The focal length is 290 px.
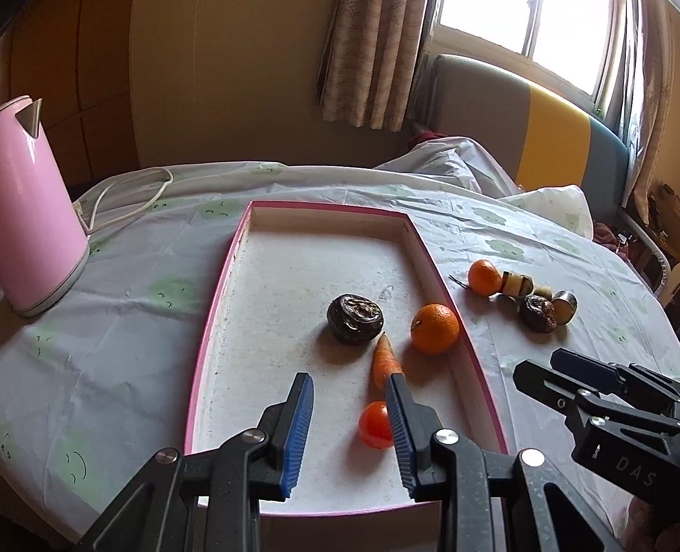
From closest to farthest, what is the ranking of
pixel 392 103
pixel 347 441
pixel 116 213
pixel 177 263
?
pixel 347 441
pixel 177 263
pixel 116 213
pixel 392 103

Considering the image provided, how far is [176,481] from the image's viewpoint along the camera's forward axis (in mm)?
52

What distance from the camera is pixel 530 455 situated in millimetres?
58

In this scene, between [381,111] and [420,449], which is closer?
[420,449]

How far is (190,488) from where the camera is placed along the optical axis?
0.057 metres

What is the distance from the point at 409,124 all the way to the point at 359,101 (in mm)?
243

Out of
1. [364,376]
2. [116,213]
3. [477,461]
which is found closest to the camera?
[477,461]

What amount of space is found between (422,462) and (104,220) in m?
0.481

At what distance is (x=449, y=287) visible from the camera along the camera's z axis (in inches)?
11.59

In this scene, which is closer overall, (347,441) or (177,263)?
(347,441)

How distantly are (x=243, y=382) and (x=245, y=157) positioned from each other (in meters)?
1.326

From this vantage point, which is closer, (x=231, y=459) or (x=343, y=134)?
(x=231, y=459)

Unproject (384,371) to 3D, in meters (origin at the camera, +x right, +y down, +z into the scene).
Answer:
(0.030, 0.063, 0.185)

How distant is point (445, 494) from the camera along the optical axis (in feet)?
0.184

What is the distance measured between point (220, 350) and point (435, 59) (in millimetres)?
1221

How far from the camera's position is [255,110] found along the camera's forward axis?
112.3cm

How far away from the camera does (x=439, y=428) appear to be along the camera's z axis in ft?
0.256

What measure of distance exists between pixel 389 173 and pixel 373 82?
2.198 feet

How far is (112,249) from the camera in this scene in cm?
28.3

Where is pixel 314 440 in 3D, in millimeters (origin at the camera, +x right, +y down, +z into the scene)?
(-16, 101, 159)

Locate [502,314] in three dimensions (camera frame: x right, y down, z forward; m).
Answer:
(0.172, 0.038, 0.273)

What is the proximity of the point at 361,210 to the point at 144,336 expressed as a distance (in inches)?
10.32

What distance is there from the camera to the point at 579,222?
57.6cm
